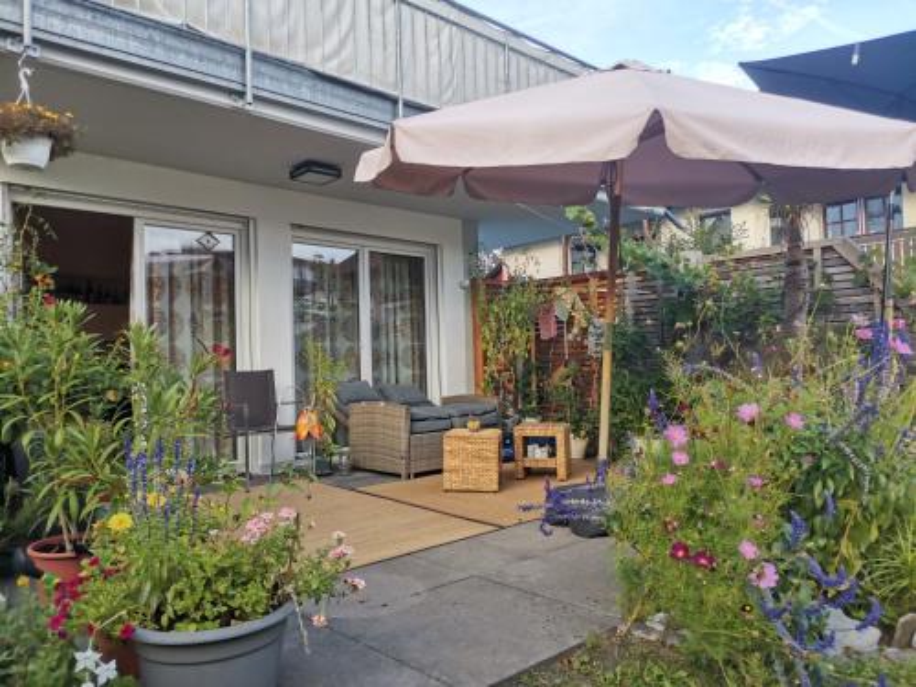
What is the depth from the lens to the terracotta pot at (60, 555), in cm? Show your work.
Edges: (26, 554), (87, 554)
True size across the line of sight ≈ 21.8 cm
Apparent size = 87 − 26 = 61 px
Focal length ≈ 730 px
Distance from the camera = focal length × true size / apparent size = 730 × 21.8 / 61 = 260.9 cm
